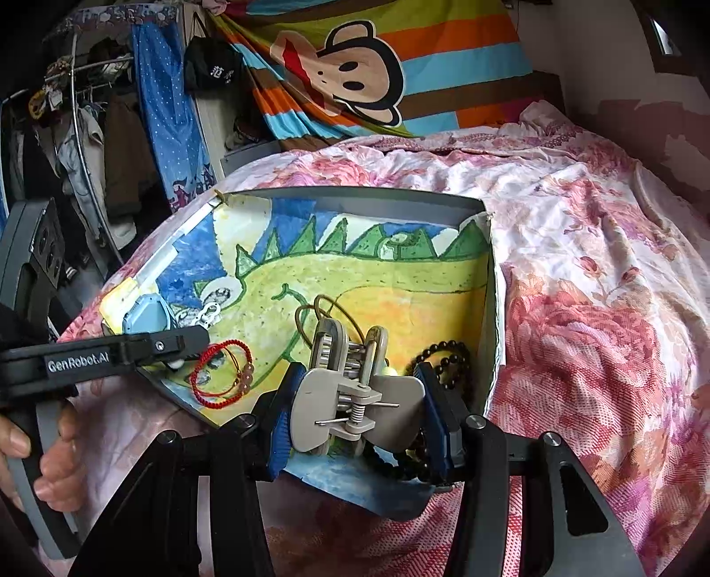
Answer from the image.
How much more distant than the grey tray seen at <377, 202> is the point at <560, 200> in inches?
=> 2.6 in
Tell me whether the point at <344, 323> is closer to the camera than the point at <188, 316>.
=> yes
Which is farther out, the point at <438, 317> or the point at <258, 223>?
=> the point at <258, 223>
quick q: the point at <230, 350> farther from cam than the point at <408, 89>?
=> no
